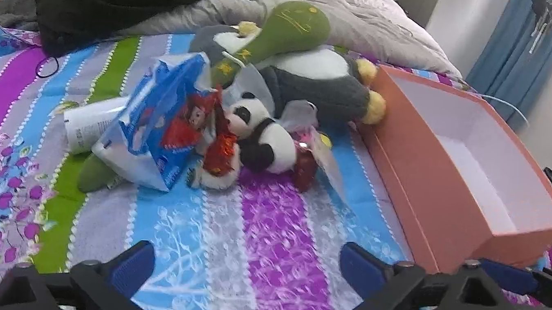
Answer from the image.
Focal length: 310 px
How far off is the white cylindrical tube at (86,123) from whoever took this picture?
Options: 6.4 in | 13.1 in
13.1 in
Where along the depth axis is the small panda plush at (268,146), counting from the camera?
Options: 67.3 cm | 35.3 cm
35.3 cm
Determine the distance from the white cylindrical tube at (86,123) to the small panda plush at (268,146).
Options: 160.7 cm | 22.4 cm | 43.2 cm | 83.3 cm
22.4 cm
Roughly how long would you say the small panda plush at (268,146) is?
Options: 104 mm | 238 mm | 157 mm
104 mm
